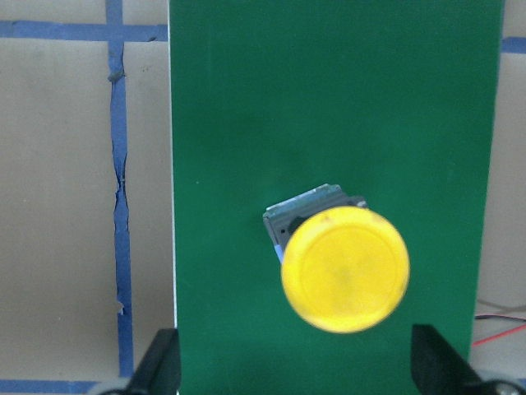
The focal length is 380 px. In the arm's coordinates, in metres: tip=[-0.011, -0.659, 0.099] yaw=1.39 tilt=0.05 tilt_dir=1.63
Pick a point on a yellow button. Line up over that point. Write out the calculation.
Yellow button: at (346, 265)
Going straight down, the gripper lands at: (285, 307)
Offset right in the picture ≈ 0.018 m
Offset up in the picture ≈ 0.036 m
Picture right, in the arm's axes = (cos(yaw), sin(yaw)) = (cos(1.39), sin(1.39)) = (0.180, 0.984)
Picture up, in the arm's axes = (-sin(yaw), cos(yaw)) = (-0.984, 0.180)
Move = offset right × picture right + offset up × picture up = 0.018 × (0.180, 0.984) + 0.036 × (-0.984, 0.180) = (-0.032, 0.024) m
Target = tip + move = (-0.011, -0.659) + (-0.032, 0.024) = (-0.043, -0.635) m
Distance to move = √((-0.032)² + 0.024²) = 0.040 m
Already lined up (within 0.02 m)? 0.040 ≥ 0.02, so no
